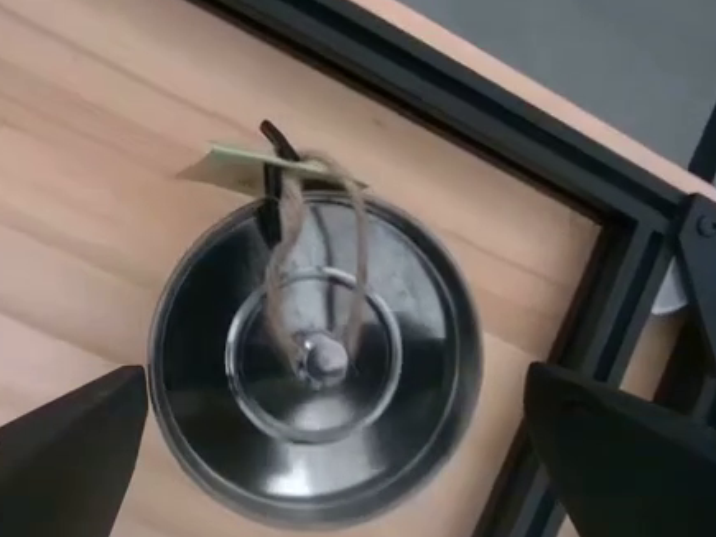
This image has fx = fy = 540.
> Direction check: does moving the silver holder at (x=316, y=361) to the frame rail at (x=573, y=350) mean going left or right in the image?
right
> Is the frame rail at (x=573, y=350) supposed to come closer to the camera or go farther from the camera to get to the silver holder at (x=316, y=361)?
closer
